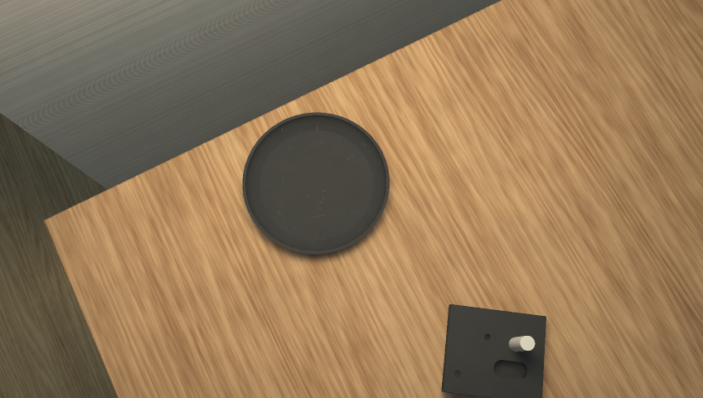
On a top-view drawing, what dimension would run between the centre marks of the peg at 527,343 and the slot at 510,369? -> 2.6 centimeters
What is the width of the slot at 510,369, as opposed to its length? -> 1.7 centimeters
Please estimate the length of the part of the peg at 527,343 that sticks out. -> 4.5 centimeters
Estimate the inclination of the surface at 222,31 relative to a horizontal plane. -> 90°
